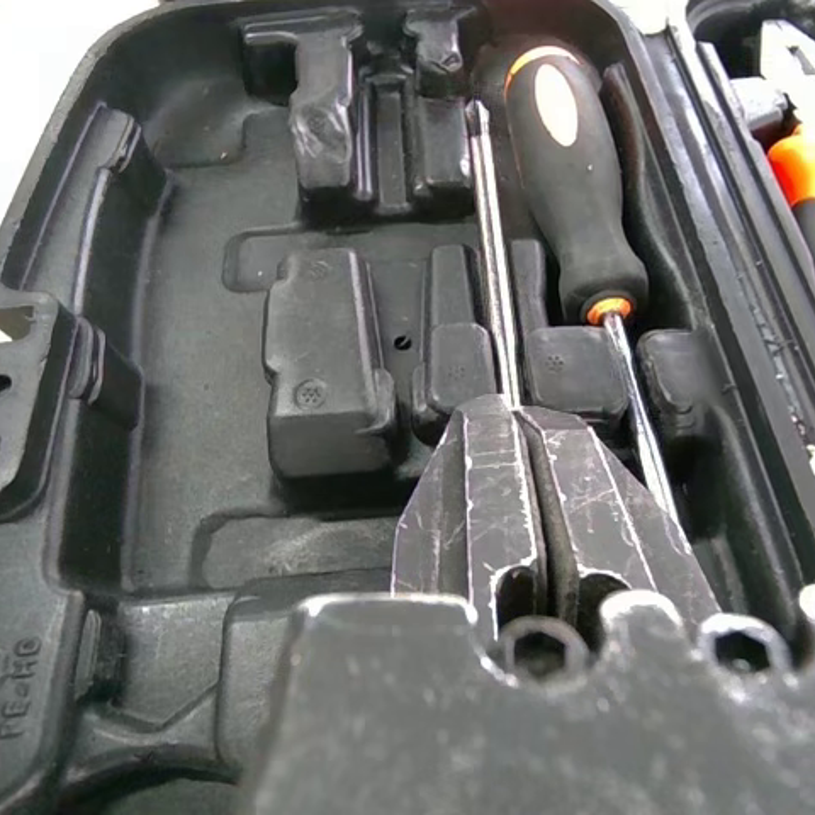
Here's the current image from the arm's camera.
**Find the true width of the screwdriver handle seen at (562, 140). Answer in inches. Use a full sentence.**
The physical width of the screwdriver handle seen at (562, 140) comes out to 0.8in.

**What depth would a depth sensor at the camera report for the screwdriver handle seen at (562, 140)? Answer in inches. Use a full sentence.**
The depth of the screwdriver handle seen at (562, 140) is 5.9in.

